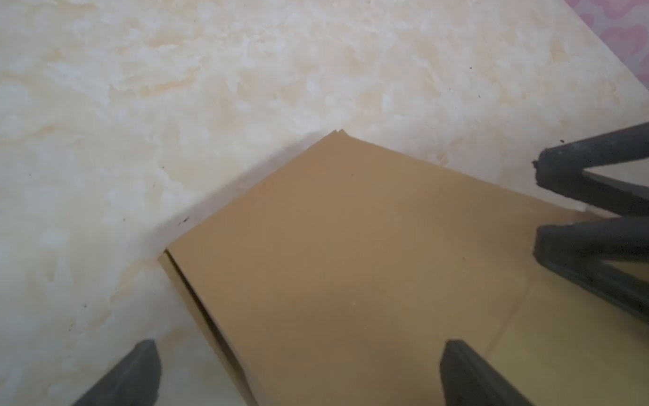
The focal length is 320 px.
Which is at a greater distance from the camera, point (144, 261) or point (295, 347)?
My answer is point (144, 261).
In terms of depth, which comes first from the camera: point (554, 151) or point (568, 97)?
Point (554, 151), it seems.
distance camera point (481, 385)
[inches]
Point (481, 385) sits about 3.2 inches away.
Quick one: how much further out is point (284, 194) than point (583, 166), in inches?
It's 3.4 inches deeper.
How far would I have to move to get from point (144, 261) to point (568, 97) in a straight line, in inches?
Straight line: 21.1 inches.
